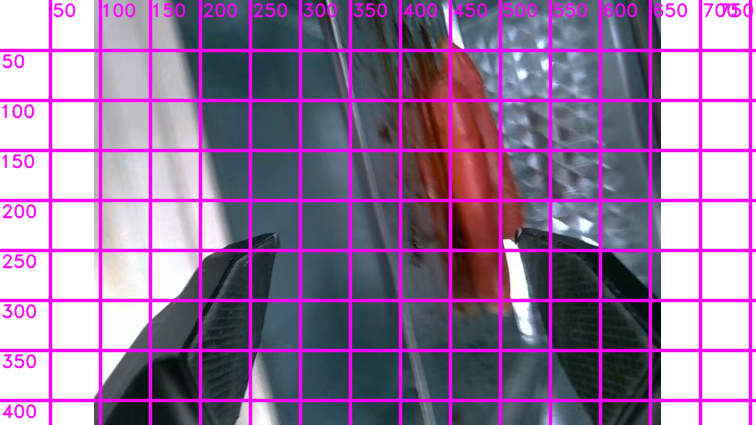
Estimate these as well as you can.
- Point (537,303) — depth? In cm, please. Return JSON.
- {"value_cm": 9.1}
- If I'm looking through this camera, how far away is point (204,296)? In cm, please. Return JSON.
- {"value_cm": 6.3}
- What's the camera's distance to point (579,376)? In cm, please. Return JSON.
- {"value_cm": 6.9}
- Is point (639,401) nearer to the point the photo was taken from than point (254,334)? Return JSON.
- {"value": true}
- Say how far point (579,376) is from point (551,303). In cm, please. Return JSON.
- {"value_cm": 1.8}
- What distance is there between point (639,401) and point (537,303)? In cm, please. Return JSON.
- {"value_cm": 3.3}
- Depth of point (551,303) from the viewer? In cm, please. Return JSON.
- {"value_cm": 8.3}
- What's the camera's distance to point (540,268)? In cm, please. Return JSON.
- {"value_cm": 8.6}
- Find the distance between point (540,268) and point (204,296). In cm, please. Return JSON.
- {"value_cm": 7.6}
